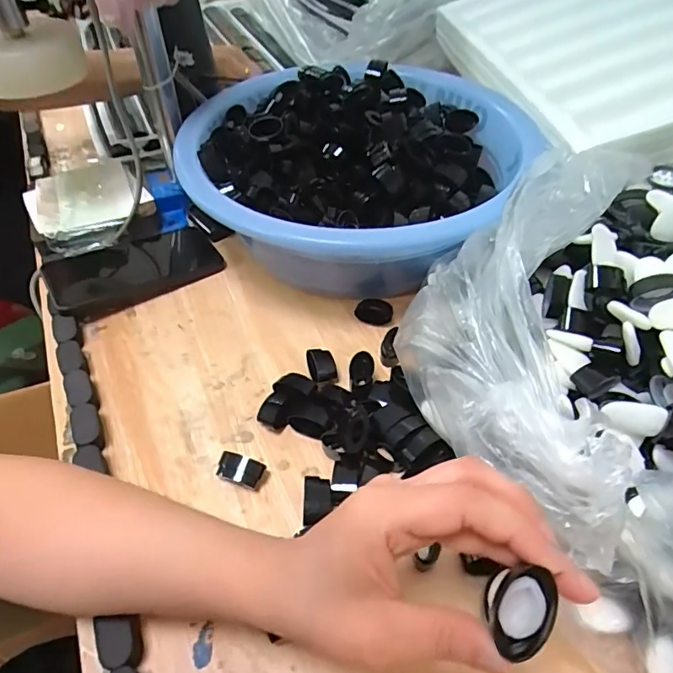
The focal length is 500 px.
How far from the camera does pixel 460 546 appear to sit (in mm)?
205

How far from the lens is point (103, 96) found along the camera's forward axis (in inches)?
24.28

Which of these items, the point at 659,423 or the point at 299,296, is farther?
the point at 299,296

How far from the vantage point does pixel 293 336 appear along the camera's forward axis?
0.46 meters

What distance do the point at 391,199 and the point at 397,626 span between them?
0.40m

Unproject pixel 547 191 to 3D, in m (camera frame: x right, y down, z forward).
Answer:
(0.152, -0.105, 0.363)

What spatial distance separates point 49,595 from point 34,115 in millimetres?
660

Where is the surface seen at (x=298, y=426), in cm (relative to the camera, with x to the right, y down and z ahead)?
(-2.9, 6.9, 38.6)

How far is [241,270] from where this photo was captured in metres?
0.53

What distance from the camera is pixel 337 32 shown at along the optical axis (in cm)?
82.3

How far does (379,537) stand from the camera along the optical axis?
197 millimetres

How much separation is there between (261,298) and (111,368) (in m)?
0.15

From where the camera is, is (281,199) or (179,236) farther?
(179,236)

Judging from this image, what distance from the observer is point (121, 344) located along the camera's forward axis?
454 millimetres

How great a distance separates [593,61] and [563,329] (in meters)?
0.41

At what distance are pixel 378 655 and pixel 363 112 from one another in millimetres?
528

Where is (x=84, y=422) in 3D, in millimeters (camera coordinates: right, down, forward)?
(-189, 64, 379)

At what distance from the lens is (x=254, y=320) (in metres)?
0.48

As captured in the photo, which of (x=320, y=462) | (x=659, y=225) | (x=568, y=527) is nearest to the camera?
(x=568, y=527)

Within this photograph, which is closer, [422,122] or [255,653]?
[255,653]

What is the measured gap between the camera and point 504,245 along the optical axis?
31.5 cm

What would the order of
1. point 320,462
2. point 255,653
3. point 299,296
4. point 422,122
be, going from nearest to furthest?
point 255,653, point 320,462, point 299,296, point 422,122

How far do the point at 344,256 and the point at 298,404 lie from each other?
0.402ft
